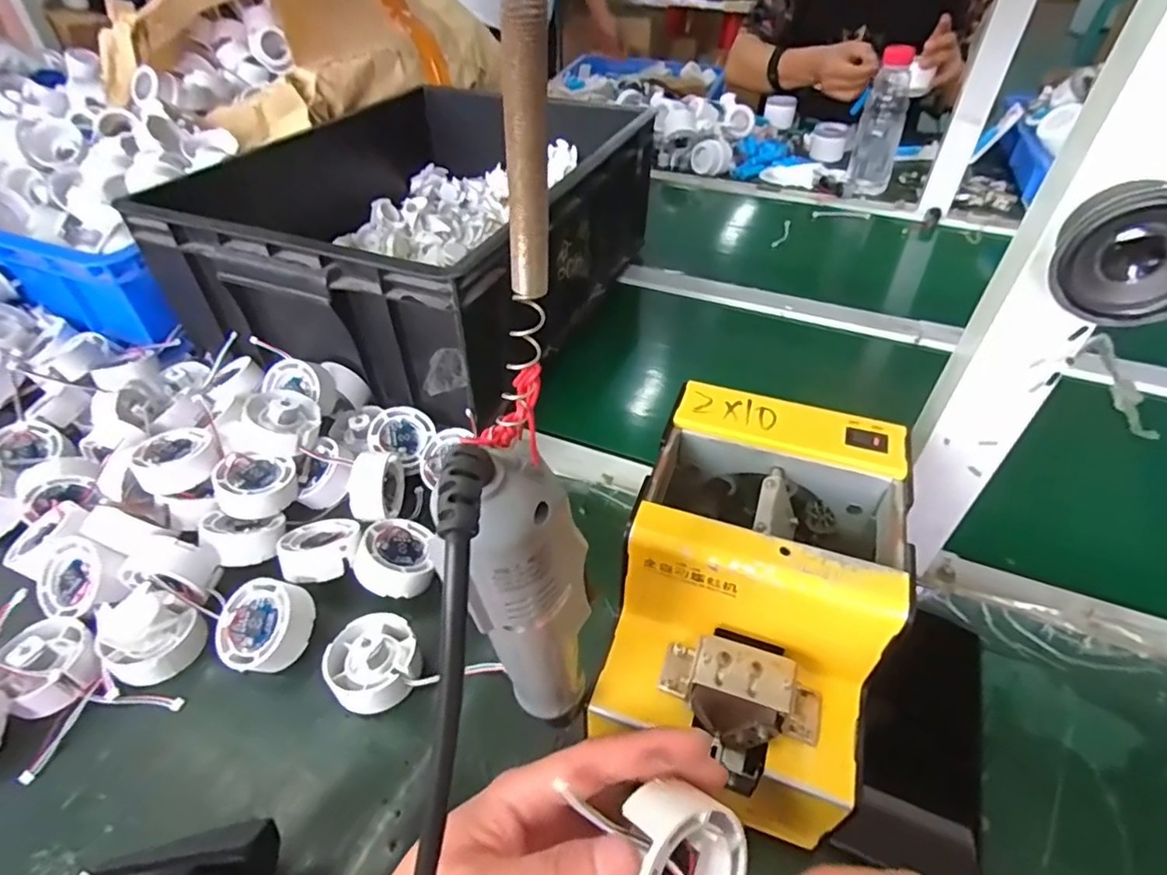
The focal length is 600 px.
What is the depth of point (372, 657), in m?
0.358
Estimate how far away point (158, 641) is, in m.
0.360
